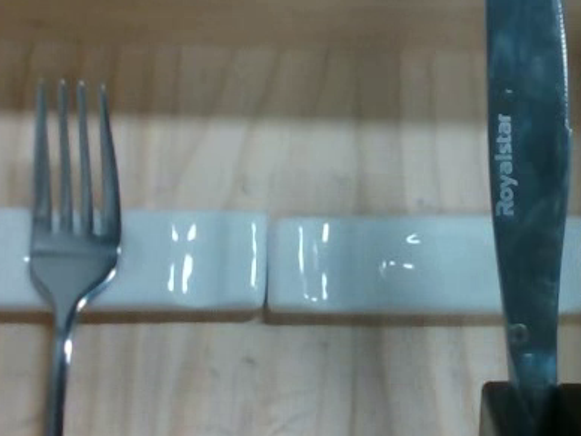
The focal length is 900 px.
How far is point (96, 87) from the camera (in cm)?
31.9
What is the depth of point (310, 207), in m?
0.312
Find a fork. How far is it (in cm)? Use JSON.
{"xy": [66, 301], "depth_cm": 28.7}
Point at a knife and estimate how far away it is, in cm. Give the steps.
Location: (526, 164)
Edges: (491, 177), (570, 175)
Size in the image = sqrt((570 - 491)^2 + (177 - 175)^2) = 79 px
Real size ≈ 1.5 cm
Depth = focal length * real size / size in the image = 900 * 1.5 / 79 = 17.1 cm
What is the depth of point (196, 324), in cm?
29.9
